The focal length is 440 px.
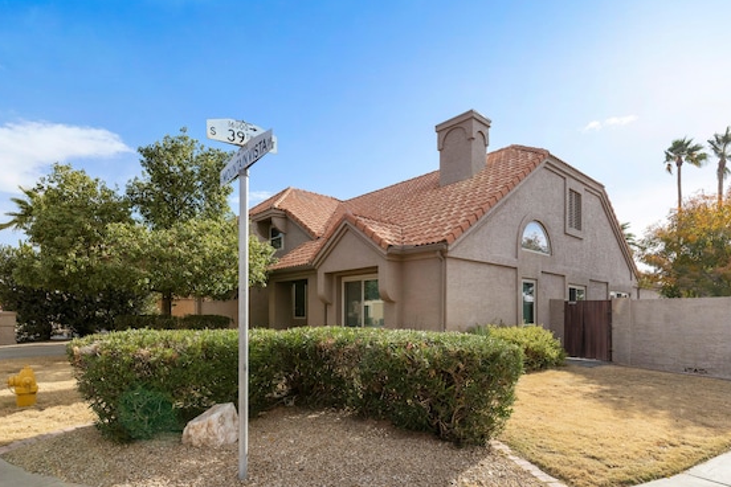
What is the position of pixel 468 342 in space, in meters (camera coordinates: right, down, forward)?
(1.34, 1.29, 5.71)

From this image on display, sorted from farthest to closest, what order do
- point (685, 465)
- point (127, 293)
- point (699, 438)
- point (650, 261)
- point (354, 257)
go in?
point (127, 293) > point (650, 261) > point (354, 257) > point (699, 438) > point (685, 465)

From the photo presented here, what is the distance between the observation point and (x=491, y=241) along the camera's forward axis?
13088mm

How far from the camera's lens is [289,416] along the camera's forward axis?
6746mm

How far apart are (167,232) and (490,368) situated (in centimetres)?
1165

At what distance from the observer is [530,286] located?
14.7 m

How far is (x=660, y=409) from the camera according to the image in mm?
7866

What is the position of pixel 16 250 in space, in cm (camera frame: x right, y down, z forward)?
(-1215, 26, 1513)

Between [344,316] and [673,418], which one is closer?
[673,418]

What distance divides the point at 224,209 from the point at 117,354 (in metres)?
11.5

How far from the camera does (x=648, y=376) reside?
11.4 meters

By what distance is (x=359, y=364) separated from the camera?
6235mm

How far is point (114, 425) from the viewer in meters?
5.67

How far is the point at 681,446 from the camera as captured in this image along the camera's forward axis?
586cm

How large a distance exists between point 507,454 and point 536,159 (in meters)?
12.0

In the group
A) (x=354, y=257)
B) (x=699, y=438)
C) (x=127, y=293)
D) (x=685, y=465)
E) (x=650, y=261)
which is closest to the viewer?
(x=685, y=465)

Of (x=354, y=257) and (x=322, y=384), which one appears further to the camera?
(x=354, y=257)

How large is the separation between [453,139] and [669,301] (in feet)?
27.8

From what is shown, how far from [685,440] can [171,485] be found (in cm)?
668

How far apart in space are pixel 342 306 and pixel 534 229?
7.04 m

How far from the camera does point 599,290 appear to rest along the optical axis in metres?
18.1

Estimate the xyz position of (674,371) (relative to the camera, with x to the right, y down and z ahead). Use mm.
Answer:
(8801, 3641, 12497)

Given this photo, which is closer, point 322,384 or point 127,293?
point 322,384
